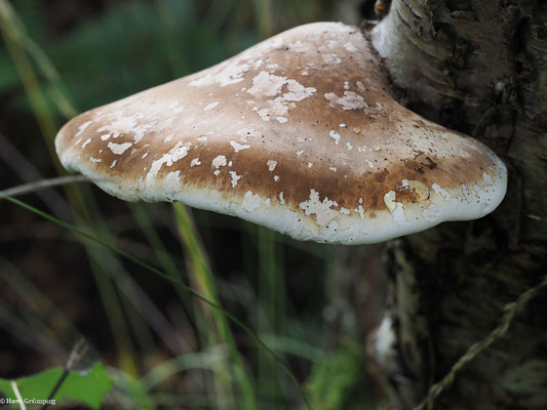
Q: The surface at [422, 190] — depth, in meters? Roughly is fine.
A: about 0.24 meters
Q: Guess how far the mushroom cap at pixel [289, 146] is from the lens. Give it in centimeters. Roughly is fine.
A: about 24 centimeters
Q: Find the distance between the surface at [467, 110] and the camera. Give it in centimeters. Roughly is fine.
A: about 28 centimeters
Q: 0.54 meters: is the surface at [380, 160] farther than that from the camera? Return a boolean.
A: false
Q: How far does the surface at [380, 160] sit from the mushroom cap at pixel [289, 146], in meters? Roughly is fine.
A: about 0.03 meters
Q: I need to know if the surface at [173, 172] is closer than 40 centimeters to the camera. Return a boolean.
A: true
